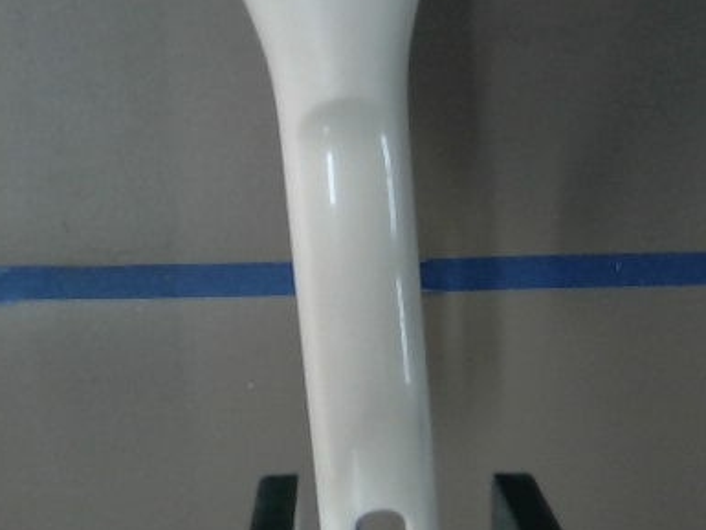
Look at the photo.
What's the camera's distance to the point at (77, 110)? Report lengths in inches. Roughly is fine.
The camera is separated from the point at (77, 110) by 8 in.
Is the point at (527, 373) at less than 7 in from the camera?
no
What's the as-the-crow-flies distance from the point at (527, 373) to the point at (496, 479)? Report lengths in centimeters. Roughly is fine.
Measured point to point, the point at (527, 373) and the point at (496, 479) are 8 cm apart.
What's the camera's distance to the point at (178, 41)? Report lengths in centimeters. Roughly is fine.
In camera coordinates, the point at (178, 41) has a depth of 19 cm.
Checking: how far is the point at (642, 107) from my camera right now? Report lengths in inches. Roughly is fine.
In camera coordinates, the point at (642, 107) has a depth of 8 in.
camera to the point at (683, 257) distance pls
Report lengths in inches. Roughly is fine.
The distance from the camera to the point at (683, 257) is 9 in.
